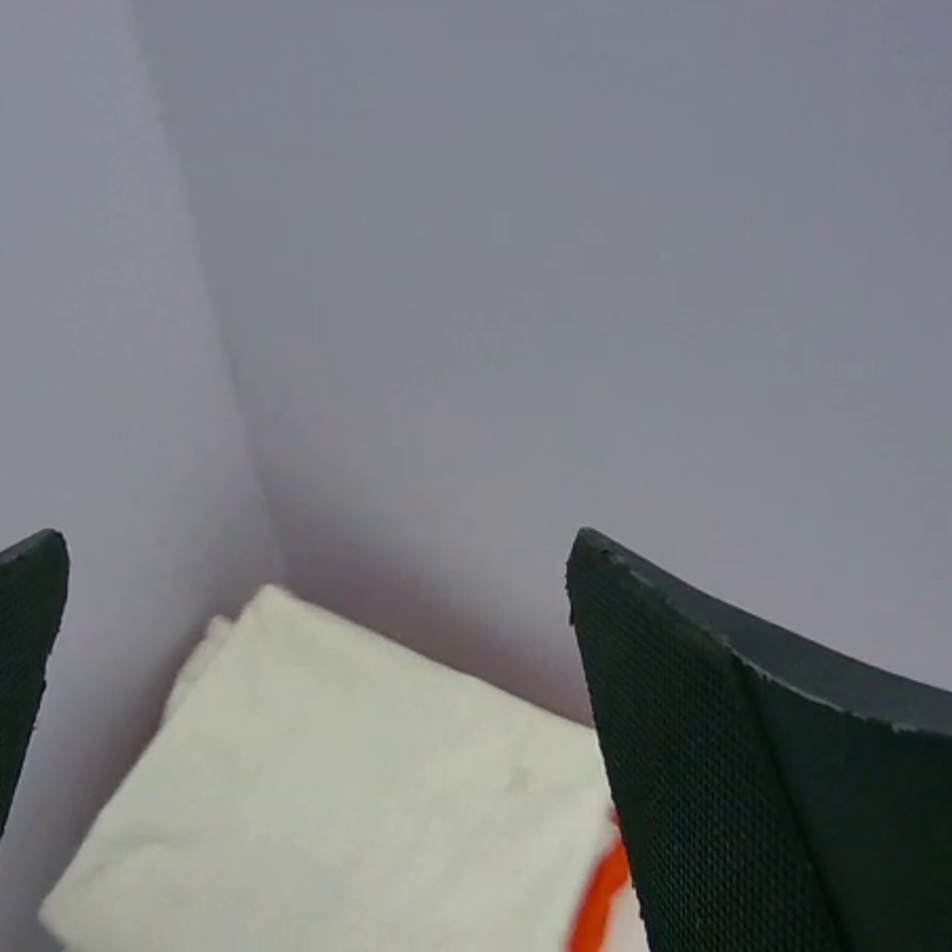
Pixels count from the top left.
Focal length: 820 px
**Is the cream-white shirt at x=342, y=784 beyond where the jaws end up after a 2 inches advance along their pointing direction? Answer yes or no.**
Yes

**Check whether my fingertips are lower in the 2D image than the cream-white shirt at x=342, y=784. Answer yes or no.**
No

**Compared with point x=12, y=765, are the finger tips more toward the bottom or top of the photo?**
Top

